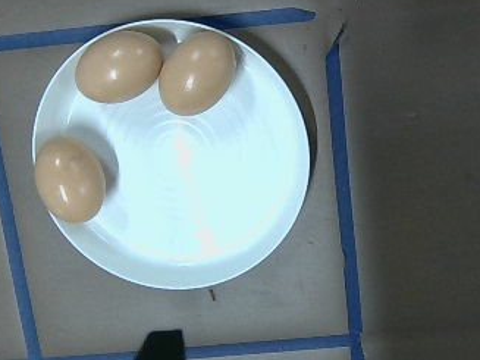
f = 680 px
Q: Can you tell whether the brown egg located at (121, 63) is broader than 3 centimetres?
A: yes
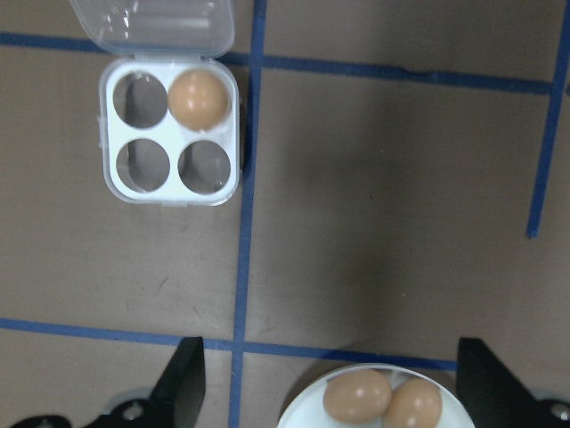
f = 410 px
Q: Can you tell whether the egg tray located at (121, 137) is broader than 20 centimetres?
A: no
